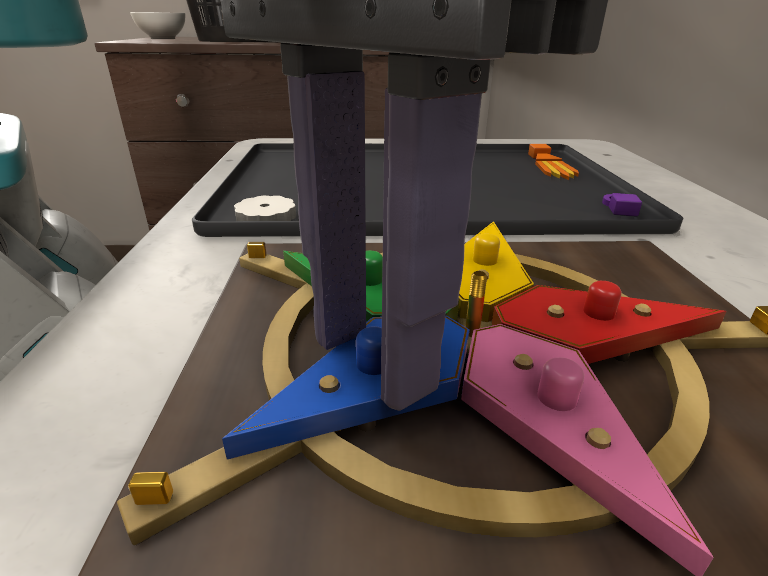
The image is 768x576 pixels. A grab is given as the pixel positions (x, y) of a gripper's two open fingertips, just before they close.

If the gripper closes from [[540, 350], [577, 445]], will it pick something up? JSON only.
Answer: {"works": true}

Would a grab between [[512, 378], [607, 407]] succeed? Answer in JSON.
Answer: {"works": false, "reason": "blocked"}

